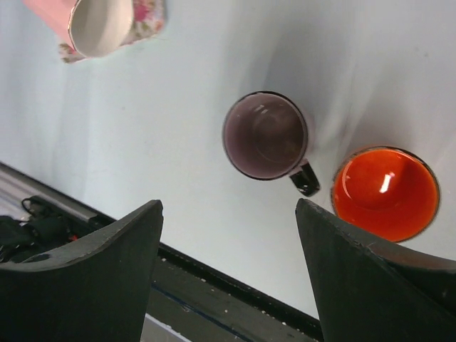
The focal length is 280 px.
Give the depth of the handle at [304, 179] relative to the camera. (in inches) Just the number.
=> 11.1
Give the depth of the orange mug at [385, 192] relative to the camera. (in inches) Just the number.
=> 12.4
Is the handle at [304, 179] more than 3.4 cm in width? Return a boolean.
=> False
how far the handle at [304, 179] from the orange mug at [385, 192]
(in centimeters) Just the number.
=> 10.8
